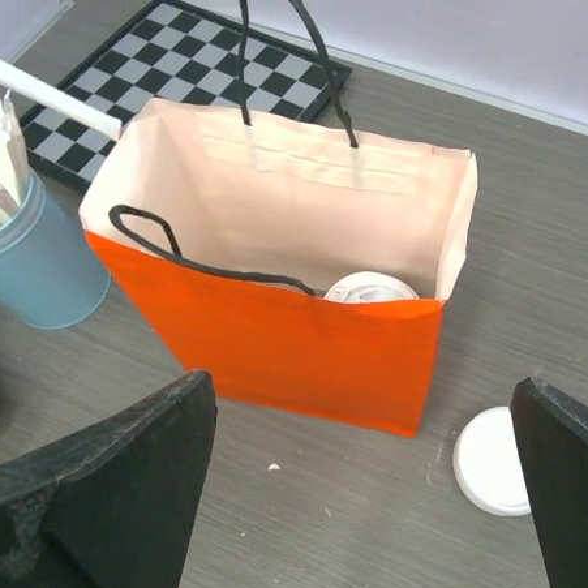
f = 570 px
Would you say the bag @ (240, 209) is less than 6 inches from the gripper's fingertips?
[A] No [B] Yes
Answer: [A]
